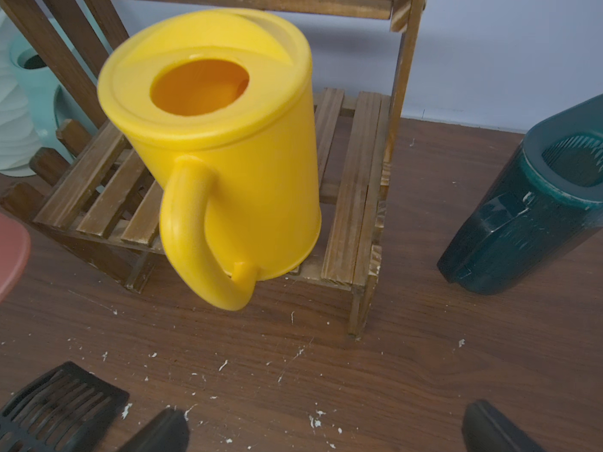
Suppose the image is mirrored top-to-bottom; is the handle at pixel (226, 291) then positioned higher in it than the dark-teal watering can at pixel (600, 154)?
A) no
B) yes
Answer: B
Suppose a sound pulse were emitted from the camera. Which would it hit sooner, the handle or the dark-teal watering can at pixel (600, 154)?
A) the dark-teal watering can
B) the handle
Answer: B
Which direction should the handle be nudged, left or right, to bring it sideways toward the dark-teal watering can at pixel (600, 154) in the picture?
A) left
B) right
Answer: B
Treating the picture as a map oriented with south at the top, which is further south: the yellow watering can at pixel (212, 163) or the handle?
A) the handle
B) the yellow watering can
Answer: B
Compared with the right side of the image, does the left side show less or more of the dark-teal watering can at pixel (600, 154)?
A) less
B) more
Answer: A
